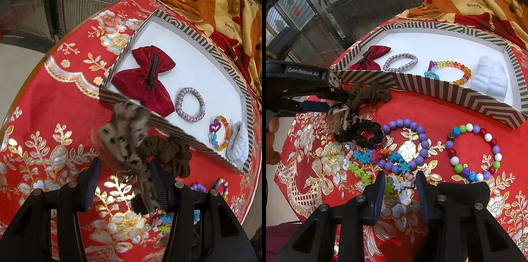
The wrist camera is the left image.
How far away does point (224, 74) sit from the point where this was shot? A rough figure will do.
around 23 centimeters
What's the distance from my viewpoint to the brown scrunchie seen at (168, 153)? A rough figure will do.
around 12 centimeters
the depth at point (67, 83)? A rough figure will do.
around 12 centimeters
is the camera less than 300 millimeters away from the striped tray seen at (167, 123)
yes
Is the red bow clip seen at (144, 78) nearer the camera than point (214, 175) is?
yes
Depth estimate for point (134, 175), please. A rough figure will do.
around 14 centimeters
